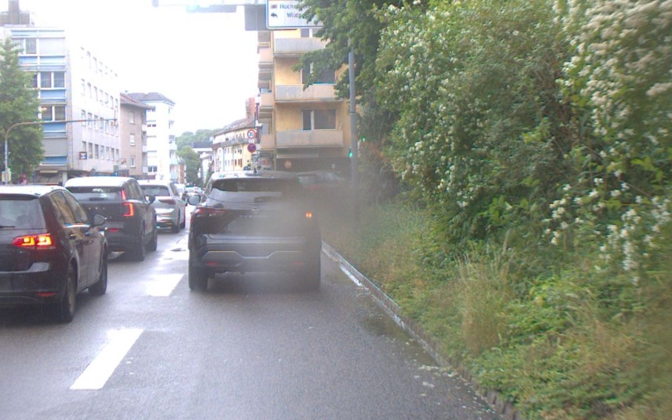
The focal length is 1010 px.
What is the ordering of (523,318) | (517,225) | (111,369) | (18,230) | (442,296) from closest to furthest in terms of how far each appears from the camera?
(523,318) < (111,369) < (517,225) < (442,296) < (18,230)

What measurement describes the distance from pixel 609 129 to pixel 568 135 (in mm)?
2743

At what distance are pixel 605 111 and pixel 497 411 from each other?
206cm

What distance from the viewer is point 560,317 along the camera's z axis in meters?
7.33

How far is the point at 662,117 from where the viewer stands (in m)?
6.33

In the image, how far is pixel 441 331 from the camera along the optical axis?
919 cm

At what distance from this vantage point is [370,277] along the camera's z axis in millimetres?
14632

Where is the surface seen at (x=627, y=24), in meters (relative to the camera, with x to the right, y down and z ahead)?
(1.49, -0.91, 5.28)

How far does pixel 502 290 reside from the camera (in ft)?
28.9

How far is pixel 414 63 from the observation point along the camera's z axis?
11784 millimetres

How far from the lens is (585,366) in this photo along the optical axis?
6.28 meters

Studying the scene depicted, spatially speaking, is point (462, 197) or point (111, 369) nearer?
point (111, 369)

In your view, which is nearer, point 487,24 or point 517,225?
point 517,225

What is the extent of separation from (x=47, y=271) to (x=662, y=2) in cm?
696

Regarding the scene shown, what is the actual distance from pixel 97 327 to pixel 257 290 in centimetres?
337

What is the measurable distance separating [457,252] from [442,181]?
4.51 ft

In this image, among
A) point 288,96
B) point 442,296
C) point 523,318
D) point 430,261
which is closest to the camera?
point 523,318

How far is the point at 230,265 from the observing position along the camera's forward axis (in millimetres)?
12992

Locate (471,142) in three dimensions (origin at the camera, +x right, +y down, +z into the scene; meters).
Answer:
(1.47, -0.70, 11.10)

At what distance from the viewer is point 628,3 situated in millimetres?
5525

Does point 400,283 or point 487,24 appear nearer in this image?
point 487,24

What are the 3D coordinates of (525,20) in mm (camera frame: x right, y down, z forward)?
(1740, -1663, 9397)

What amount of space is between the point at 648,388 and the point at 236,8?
29.6 m
